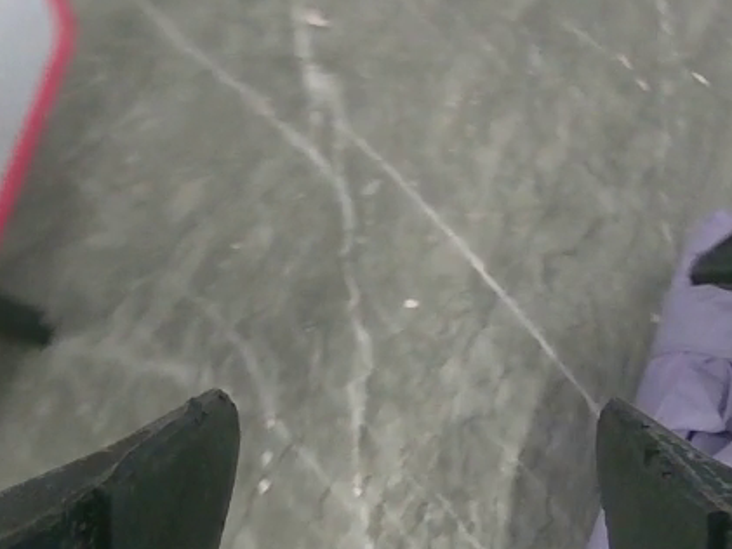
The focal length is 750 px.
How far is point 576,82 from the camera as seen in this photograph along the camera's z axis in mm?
356

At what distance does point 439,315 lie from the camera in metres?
0.31

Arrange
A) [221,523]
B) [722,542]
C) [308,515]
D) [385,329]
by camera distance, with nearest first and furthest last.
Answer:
[722,542], [221,523], [308,515], [385,329]

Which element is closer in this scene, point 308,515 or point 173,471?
point 173,471

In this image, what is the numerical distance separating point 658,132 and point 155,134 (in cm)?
22.8

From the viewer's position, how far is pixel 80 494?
95 millimetres

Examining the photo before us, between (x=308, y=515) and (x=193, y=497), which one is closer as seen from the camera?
(x=193, y=497)

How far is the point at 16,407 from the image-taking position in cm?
29.1

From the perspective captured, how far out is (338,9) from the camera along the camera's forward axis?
0.36m

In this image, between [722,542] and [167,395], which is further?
[167,395]

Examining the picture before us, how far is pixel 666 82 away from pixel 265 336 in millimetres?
229

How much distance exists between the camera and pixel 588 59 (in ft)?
1.18

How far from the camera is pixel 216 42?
34.8 cm

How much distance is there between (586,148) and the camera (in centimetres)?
34.5

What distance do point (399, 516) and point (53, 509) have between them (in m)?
0.21

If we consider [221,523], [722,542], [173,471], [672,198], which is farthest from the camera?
[672,198]

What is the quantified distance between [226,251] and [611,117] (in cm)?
18.8

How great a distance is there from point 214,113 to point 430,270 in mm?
115

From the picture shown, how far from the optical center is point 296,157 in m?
0.33

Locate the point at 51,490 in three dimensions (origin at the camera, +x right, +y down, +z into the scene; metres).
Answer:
(-0.040, 0.028, 0.098)

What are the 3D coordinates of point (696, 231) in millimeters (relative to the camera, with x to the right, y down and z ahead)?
(152, -20, 332)

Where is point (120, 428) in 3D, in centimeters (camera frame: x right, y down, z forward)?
(-9.1, 5.8, 29.1)

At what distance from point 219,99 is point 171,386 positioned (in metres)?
0.13
